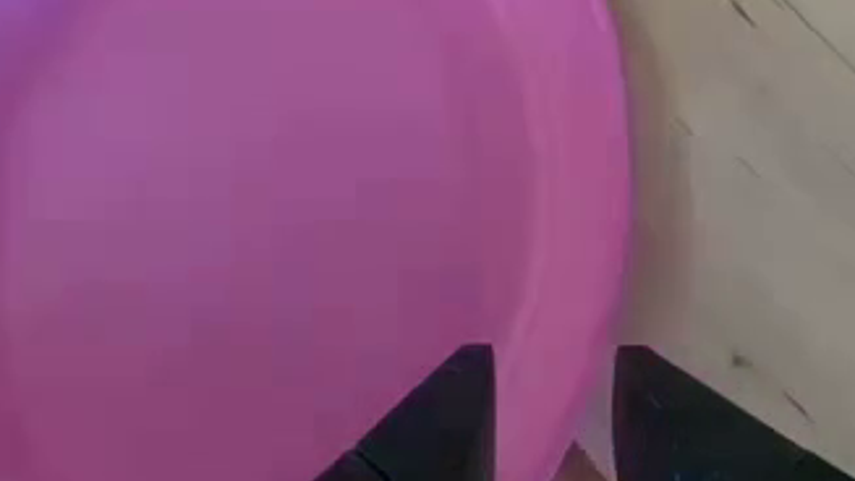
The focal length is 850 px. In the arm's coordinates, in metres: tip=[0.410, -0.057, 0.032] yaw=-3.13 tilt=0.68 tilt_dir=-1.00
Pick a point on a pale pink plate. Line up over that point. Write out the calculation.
Pale pink plate: at (215, 160)
Where the gripper would land: (639, 393)
Offset right in the picture ≈ -0.088 m
Offset up in the picture ≈ 0.051 m
Picture right, in the arm's axes = (cos(yaw), sin(yaw)) = (cos(-3.13), sin(-3.13)) = (-1.000, -0.012)
Picture up, in the arm's axes = (-sin(yaw), cos(yaw)) = (0.012, -1.000)
Move = offset right × picture right + offset up × picture up = -0.088 × (-1.000, -0.012) + 0.051 × (0.012, -1.000) = (0.089, -0.050) m
Goal = tip + move = (0.410, -0.057) + (0.089, -0.050) = (0.499, -0.107) m
Length of the move = √(0.089² + (-0.050)²) = 0.102 m
Lined up before moving (within 0.02 m)? 0.102 ≥ 0.02, so no
